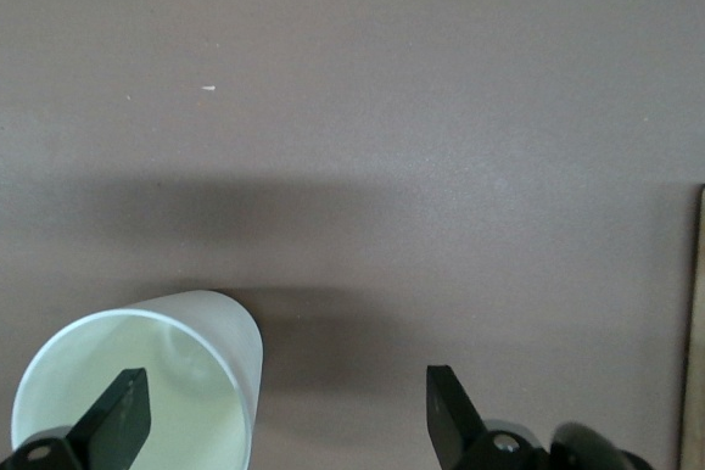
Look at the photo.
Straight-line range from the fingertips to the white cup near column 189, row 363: 7.8 cm.
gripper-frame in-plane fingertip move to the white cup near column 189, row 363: Left by 4.9 cm and down by 2.3 cm.
